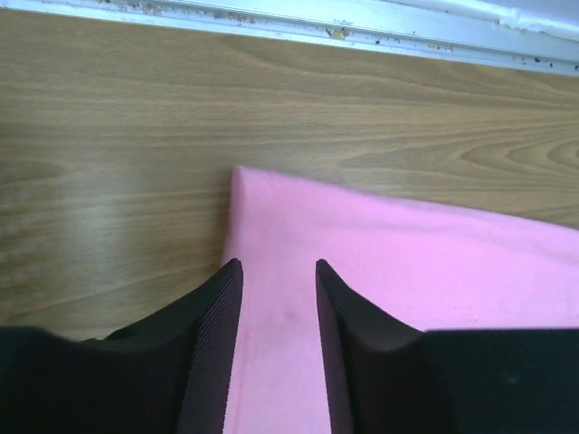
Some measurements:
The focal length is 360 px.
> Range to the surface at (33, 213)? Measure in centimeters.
Depth: 16.7 centimeters.
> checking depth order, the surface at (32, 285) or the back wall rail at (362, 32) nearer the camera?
Should be the surface at (32, 285).
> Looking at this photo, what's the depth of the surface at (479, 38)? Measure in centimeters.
Around 25.7 centimeters.
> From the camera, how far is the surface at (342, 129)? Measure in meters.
Around 0.219 meters.
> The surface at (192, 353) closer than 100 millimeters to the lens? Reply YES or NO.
YES.
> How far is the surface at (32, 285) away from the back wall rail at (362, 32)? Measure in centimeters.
Estimated: 23.4 centimeters.
